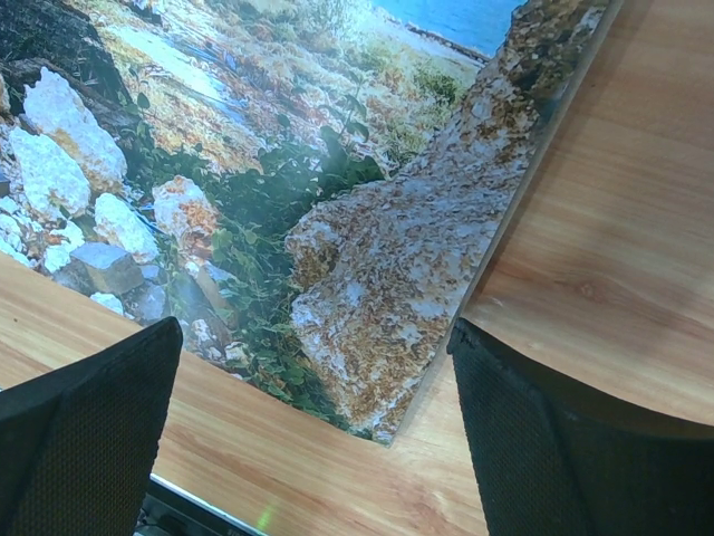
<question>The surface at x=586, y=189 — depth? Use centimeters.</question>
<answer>12.1</answer>
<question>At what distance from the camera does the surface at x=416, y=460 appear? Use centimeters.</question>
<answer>20.6</answer>
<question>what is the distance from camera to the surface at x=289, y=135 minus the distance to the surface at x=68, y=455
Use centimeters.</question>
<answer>5.3</answer>
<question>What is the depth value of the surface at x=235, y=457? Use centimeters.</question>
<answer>26.7</answer>
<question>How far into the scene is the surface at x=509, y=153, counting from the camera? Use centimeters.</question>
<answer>11.8</answer>
